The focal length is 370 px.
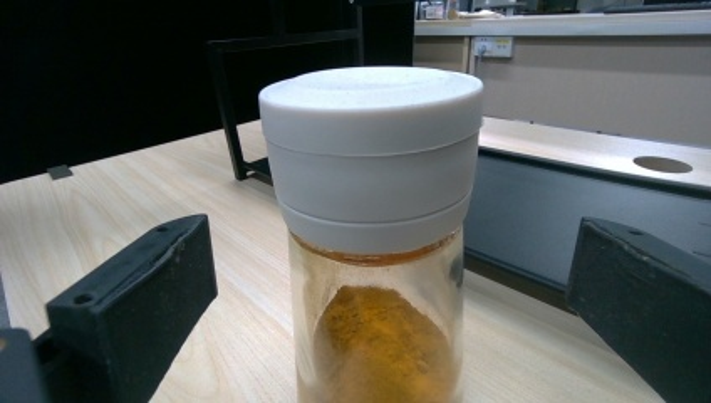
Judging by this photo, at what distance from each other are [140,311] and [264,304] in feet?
0.56

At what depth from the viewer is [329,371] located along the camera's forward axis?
0.11 meters

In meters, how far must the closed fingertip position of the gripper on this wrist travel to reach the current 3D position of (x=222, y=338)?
0.14

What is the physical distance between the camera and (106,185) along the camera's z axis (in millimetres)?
416

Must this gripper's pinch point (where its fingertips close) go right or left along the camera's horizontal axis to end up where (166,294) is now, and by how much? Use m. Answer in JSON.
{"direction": "left", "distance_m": 0.046}

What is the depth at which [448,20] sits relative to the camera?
5.467 feet

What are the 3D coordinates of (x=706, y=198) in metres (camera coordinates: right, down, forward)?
(0.292, -0.002, 0.301)

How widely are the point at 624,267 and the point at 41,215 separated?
18.01 inches

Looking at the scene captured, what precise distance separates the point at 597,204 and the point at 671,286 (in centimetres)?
27.6

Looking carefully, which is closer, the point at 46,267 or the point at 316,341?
the point at 316,341

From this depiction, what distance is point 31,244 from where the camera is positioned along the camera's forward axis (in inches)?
12.12

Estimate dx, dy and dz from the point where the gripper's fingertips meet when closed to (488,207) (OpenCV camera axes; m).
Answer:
(0.104, -0.001, 0.194)

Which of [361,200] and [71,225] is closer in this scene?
[361,200]

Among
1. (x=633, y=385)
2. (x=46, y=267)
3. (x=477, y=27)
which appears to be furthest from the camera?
(x=477, y=27)

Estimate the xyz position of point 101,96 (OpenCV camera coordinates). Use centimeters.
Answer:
(-62.3, -25.7, 88.9)

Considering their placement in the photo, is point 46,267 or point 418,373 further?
point 46,267

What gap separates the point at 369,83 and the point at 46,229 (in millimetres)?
373

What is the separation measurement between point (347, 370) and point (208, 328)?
136mm

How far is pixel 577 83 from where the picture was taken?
4.693 ft

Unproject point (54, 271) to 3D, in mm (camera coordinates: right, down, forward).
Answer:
(-225, 52, 271)

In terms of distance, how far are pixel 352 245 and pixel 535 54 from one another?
1695mm

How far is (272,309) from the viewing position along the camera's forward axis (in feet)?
0.73

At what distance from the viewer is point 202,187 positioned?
401mm

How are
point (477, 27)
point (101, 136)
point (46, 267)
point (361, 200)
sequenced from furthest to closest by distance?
point (477, 27)
point (101, 136)
point (46, 267)
point (361, 200)

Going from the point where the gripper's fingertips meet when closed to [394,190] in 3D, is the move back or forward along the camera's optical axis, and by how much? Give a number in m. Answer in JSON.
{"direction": "back", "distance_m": 0.031}

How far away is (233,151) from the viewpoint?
0.40 metres

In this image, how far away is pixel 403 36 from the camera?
1.15m
